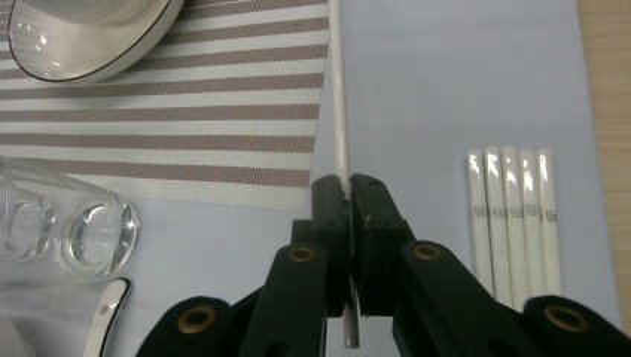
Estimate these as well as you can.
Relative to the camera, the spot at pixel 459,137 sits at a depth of 181 mm.
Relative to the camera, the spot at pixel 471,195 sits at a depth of 170 mm.
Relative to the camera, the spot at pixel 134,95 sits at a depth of 262 mm.
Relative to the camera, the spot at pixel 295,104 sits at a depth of 216 mm.
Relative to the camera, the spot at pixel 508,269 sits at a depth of 154 mm.
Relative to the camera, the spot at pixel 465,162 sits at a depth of 177 mm.
